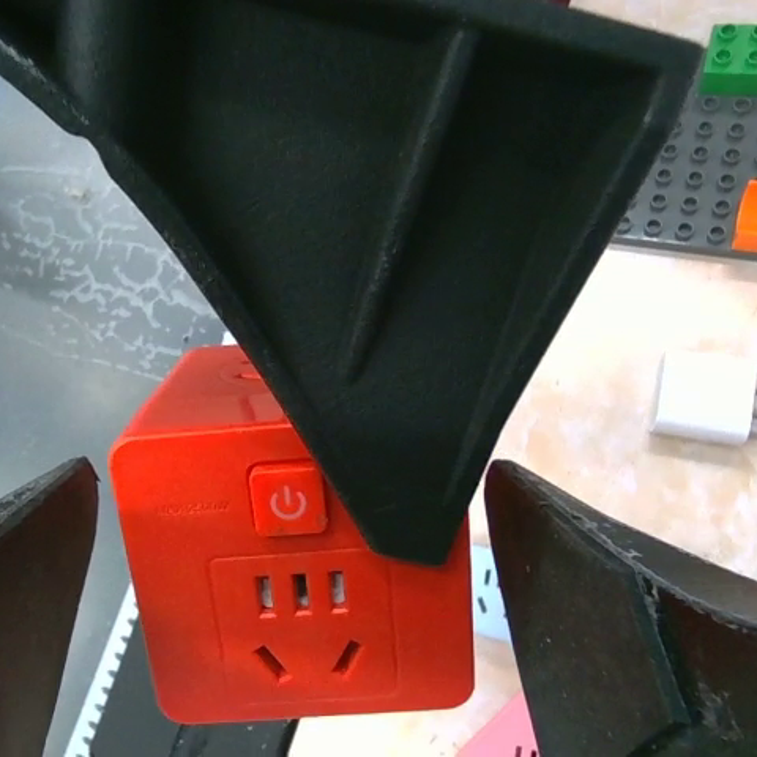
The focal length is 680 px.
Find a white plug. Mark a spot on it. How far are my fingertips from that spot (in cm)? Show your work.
Where the fingertips would meet: at (291, 477), depth ≈ 14.9 cm
White plug: at (705, 379), depth ≈ 34.0 cm
Forward = object depth - fingertip depth = 34.0 - 14.9 = 19.1 cm
Right of the fingertips ≈ 20.3 cm
Down from the fingertips ≈ -2.2 cm
Total distance = sqrt(forward^2 + right^2 + down^2) = sqrt(19.1^2 + 20.3^2 + (-2.2)^2) = 28.0 cm
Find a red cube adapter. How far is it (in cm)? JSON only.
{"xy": [302, 626], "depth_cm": 12.0}
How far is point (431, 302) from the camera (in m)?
0.093
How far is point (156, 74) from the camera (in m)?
0.079
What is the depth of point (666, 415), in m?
0.342
